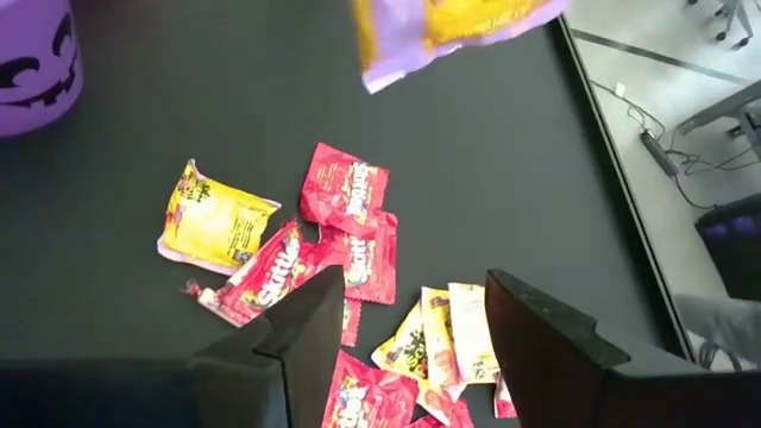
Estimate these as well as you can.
**Is the yellow packet at pixel (218, 215) less than 52 centimetres from where the fingers end?**
Yes

